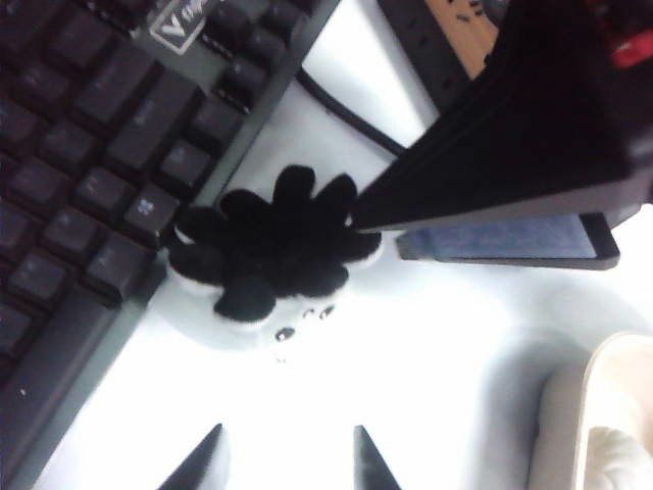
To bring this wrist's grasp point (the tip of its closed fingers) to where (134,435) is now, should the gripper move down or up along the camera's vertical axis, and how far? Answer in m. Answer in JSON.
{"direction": "down", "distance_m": 0.040}

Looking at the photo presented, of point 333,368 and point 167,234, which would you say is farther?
point 333,368

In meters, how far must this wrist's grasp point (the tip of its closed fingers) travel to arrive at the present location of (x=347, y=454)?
0.139

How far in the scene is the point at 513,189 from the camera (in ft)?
0.382

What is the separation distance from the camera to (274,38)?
0.695ft

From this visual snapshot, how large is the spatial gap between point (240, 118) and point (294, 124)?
5.6cm

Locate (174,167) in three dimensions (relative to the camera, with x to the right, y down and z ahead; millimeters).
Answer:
(-63, -31, 183)

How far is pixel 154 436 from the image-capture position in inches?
7.63

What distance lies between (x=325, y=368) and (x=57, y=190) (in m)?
0.137

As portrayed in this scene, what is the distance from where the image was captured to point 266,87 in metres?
0.213

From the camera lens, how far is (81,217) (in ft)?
0.548

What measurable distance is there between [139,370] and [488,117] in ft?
0.552

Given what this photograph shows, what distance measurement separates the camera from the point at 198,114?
191 millimetres

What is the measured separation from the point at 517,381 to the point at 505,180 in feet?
0.585

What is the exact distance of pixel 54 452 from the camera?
181 mm

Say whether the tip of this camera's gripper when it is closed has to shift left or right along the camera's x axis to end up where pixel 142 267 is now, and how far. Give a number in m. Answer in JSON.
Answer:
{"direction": "left", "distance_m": 0.063}

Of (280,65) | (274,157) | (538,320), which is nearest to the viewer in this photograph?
(280,65)

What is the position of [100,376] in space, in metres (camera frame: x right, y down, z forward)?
(-0.089, 0.050, 0.177)

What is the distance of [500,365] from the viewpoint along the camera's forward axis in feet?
0.849

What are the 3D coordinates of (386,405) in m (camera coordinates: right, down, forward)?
(0.025, 0.079, 0.231)

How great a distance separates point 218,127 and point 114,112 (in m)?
0.039

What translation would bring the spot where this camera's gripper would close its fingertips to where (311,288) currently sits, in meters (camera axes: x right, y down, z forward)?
(0.001, -0.023, 0.069)

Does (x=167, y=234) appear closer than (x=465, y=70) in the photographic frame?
Yes

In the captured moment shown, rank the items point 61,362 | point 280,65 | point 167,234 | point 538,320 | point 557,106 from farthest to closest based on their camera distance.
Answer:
point 538,320 → point 280,65 → point 167,234 → point 61,362 → point 557,106

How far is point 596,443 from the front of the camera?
8.81 inches

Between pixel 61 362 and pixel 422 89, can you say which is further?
pixel 422 89
